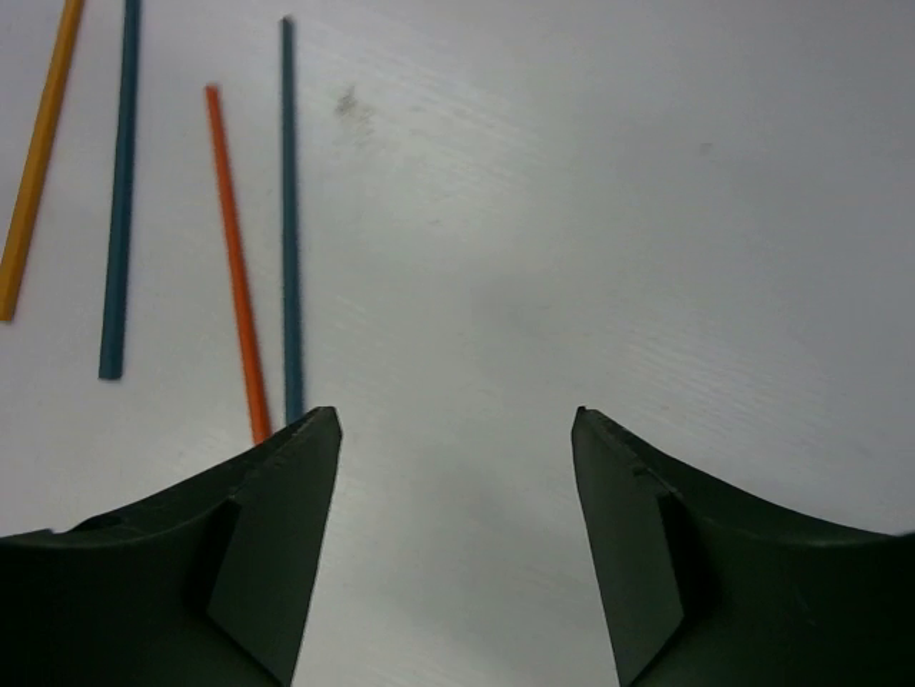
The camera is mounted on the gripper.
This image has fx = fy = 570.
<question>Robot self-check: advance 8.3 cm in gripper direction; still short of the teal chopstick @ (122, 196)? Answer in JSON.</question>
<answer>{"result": true}</answer>
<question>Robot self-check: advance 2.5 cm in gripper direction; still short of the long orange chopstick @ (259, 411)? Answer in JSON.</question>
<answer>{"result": true}</answer>
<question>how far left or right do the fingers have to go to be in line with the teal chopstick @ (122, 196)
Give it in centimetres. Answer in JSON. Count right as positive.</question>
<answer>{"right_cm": -14}</answer>
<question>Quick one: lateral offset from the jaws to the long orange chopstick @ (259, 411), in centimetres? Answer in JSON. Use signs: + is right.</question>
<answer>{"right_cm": -8}</answer>
